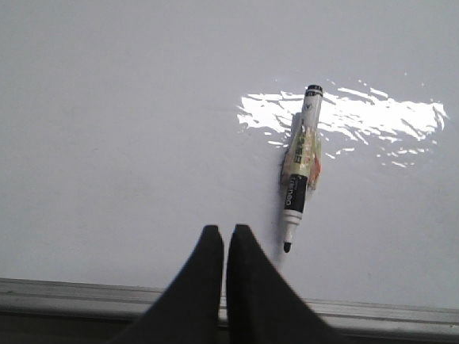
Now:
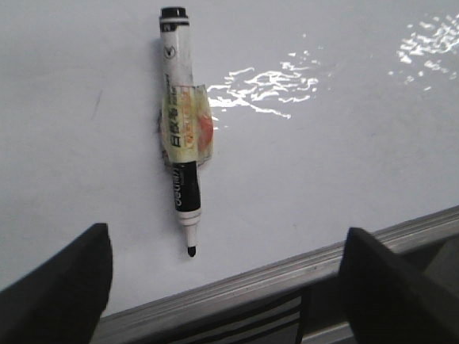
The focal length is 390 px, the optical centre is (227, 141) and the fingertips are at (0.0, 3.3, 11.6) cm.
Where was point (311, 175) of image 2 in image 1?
[388, 235]
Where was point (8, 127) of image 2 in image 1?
[190, 134]
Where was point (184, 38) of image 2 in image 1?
[318, 102]
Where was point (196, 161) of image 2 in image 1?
[307, 179]
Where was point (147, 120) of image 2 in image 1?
[276, 155]
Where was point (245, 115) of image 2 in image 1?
[344, 174]
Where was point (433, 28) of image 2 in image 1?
out of view
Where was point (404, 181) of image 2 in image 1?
out of view
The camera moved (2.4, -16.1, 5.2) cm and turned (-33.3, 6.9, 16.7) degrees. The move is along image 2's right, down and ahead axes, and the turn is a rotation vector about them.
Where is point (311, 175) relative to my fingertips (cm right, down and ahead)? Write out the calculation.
In image 1: (388, 235)
Lens distortion: small
With the camera's turn undone = (388, 235) rotated by (33.3, -6.9, -16.7) degrees = (329, -41)
Shift in y = -41 - 175 = -216 px
Pixels from centre = -41 - 141 = -182 px
Depth = (focal length × move down - pixels from centre × move ahead) / shift = (390 × (-16.1) - (-182) × 5.2) / (-216) = (-6279 - (-946.4)) / (-216) = -5332.6 / (-216) = 24.7 cm
Right of the camera = (x - centre x) × depth / focal length = (311 - 227) × 24.7 / 390 = 5.3 cm
Down from the camera = (y - centre y) × depth / focal length = (175 - 141) × 24.7 / 390 = 2.2 cm
Offset = (right, down, depth) - fingertips = (5.3, 2.2, 24.7) - (0.0, 3.3, 11.6) = (5.3, -1.1, 13.1) cm
Between the fingers? no
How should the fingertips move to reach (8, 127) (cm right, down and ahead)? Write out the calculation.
In image 1: (190, 134)
Lens distortion: small
With the camera's turn undone = (190, 134) rotated by (33.3, -6.9, -16.7) degrees = (90, -102)
Shift in y = -102 - 127 = -229 px
Pixels from centre = -102 - 141 = -243 px
Depth = (focal length × move down - pixels from centre × move ahead) / shift = (390 × (-16.1) - (-243) × 5.2) / (-229) = (-6279 - (-1263.6)) / (-229) = -5015.4 / (-229) = 21.9 cm
Right of the camera = (x - centre x) × depth / focal length = (8 - 227) × 21.9 / 390 = -12.3 cm
Down from the camera = (y - centre y) × depth / focal length = (127 - 141) × 21.9 / 390 = -0.8 cm
Offset = (right, down, depth) - fingertips = (-12.3, -0.8, 21.9) - (0.0, 3.3, 11.6) = (-12.3, -4.1, 10.3) cm
Between the fingers? no
